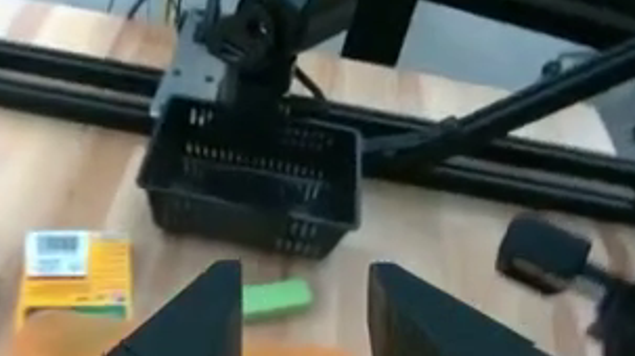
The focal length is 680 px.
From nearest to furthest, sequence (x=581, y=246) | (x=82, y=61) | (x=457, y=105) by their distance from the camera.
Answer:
1. (x=581, y=246)
2. (x=82, y=61)
3. (x=457, y=105)

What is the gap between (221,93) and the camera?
540mm

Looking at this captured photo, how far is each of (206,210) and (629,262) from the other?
346 mm

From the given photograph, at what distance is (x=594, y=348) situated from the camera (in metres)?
0.502

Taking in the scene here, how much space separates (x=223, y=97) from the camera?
1.760 feet

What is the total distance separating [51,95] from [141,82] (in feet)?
0.260

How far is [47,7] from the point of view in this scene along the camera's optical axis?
0.671 m

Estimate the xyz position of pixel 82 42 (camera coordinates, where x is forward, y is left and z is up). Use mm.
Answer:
(635, 228, 131)

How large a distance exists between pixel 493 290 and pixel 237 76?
0.251 m

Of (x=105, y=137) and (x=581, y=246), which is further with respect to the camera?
(x=105, y=137)

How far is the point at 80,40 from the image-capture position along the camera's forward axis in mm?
637

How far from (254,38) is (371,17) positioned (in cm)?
38.9

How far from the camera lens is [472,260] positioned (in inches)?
21.15

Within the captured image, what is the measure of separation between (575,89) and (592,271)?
8.17 inches

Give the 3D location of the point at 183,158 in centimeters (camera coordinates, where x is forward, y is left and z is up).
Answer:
(53.2, 10.8, 1.6)

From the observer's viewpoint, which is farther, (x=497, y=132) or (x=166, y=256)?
(x=497, y=132)

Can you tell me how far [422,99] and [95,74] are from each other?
12.34 inches

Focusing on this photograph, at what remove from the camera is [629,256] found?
57.9 cm

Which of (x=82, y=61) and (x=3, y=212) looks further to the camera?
(x=82, y=61)

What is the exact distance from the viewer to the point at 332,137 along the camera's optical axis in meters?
0.546

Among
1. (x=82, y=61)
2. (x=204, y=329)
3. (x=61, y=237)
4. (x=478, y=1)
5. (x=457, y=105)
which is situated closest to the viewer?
(x=204, y=329)

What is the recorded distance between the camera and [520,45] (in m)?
2.427

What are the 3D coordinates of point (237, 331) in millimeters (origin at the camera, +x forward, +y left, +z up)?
(91, 11, -21)
